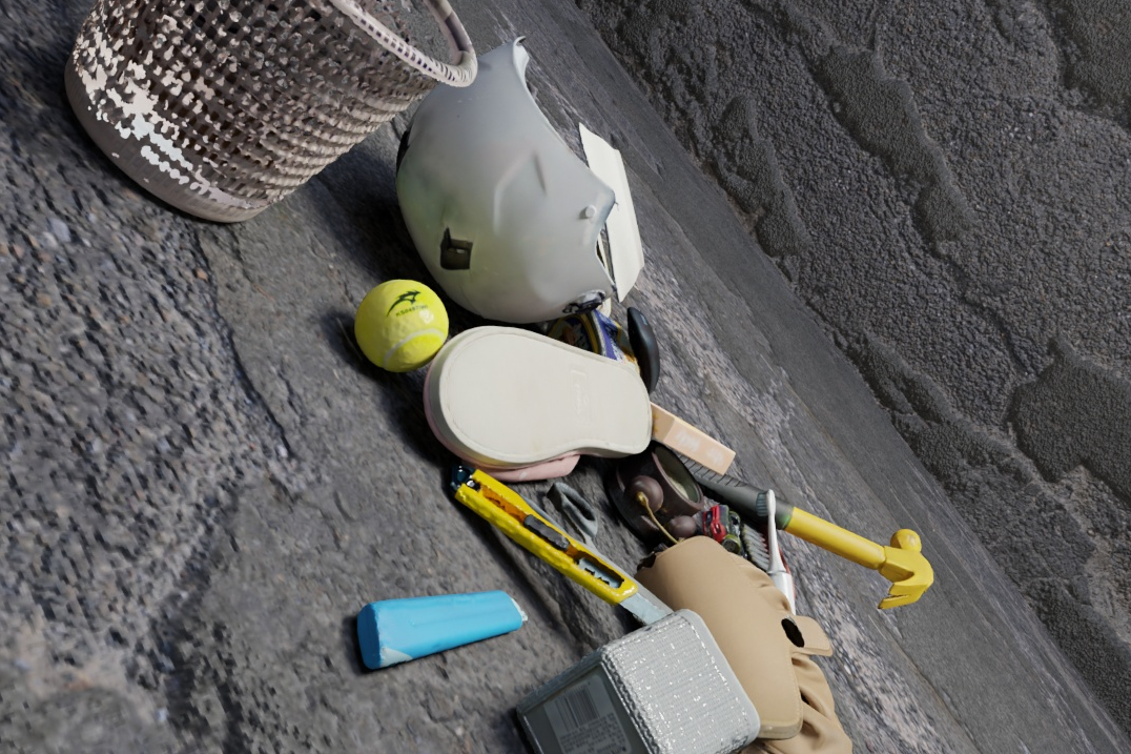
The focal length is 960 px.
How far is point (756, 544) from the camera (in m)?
0.926
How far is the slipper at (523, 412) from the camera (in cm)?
76.0
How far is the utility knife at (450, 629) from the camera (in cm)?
55.6
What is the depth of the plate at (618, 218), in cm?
90.0
